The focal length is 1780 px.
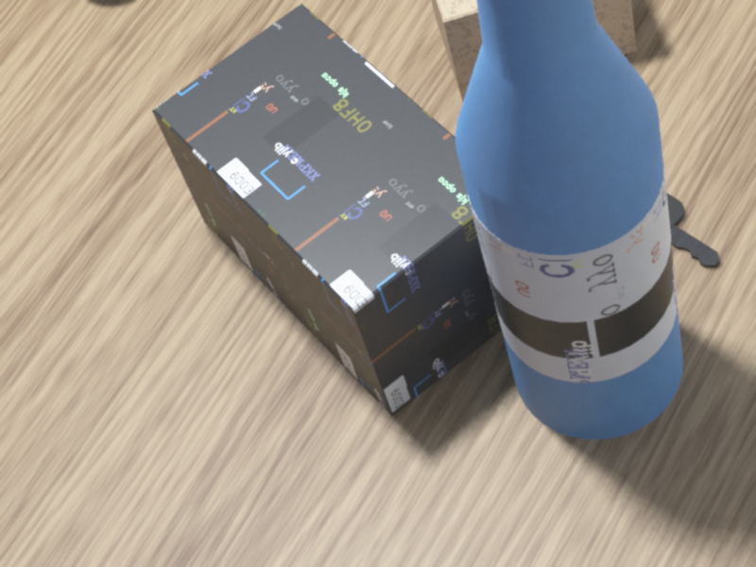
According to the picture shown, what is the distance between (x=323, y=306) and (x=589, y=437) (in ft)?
0.34

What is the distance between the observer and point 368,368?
62.1 centimetres

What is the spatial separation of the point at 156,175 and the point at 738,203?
0.764 ft

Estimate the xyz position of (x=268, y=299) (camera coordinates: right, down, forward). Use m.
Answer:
(-0.042, 0.006, 0.681)

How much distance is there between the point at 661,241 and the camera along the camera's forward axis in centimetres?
55.0

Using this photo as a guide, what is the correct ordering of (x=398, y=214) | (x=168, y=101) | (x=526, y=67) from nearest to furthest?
(x=526, y=67), (x=398, y=214), (x=168, y=101)

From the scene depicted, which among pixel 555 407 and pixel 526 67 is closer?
pixel 526 67

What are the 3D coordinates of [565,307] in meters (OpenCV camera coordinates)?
(0.058, 0.007, 0.551)

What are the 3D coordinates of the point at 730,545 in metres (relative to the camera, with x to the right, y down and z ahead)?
(0.117, 0.087, 0.590)

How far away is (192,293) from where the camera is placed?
68.9 cm

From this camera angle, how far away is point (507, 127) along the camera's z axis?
497mm

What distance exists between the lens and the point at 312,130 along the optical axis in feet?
2.06

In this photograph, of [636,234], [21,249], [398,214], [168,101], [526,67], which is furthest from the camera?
[21,249]

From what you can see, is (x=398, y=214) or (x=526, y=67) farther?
(x=398, y=214)

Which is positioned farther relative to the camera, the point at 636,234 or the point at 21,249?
the point at 21,249

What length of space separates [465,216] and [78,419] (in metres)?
0.17

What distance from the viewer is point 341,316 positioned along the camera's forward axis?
0.60 meters

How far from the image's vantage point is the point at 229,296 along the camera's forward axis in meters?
0.69

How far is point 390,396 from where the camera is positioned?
24.87 inches

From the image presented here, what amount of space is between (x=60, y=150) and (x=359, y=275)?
0.674 feet

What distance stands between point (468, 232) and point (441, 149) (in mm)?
33

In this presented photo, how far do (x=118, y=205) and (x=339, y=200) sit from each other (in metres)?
0.14

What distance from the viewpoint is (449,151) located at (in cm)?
61.1
